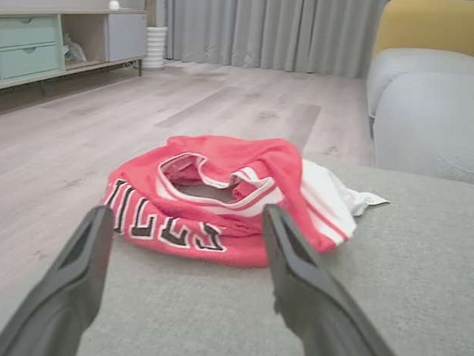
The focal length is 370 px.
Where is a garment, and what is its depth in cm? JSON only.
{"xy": [188, 225], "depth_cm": 29.5}
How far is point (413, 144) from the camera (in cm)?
78.3
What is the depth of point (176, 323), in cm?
24.3
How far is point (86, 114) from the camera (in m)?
1.995
